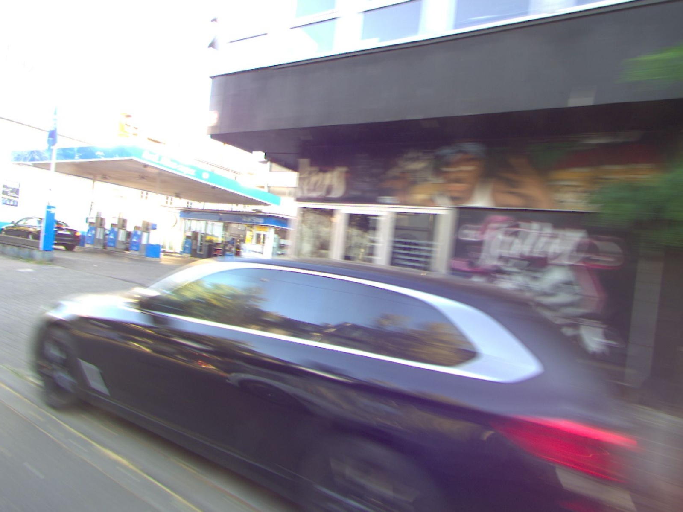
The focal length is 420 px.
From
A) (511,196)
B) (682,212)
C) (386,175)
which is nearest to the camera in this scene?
(682,212)

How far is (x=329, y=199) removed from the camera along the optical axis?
837 centimetres

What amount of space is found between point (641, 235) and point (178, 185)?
72.3ft

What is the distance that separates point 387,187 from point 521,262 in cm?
267

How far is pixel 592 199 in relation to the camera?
5.66 metres

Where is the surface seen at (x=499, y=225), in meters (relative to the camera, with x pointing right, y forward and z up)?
(2.43, 6.42, 0.45)

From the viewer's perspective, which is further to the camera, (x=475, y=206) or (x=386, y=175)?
(x=386, y=175)

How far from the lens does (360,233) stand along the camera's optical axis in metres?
12.6

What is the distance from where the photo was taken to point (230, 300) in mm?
2874

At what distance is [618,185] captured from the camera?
5264mm

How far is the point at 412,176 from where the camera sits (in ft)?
24.4

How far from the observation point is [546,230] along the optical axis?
19.7 feet

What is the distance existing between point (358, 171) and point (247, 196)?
16.9m

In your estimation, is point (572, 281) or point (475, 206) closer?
point (572, 281)

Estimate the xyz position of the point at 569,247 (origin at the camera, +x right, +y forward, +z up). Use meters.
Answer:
(3.22, 5.86, 0.11)

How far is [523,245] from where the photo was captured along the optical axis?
20.3 feet

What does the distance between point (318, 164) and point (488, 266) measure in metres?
3.95

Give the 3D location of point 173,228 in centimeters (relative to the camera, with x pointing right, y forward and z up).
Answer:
(-1550, 3963, 245)

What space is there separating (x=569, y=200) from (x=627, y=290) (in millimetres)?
1413

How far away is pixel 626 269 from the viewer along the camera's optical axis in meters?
5.47

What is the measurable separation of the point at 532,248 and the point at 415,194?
2172 mm

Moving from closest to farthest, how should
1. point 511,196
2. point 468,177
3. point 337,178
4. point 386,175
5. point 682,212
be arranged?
1. point 682,212
2. point 511,196
3. point 468,177
4. point 386,175
5. point 337,178

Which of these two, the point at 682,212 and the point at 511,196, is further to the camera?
the point at 511,196
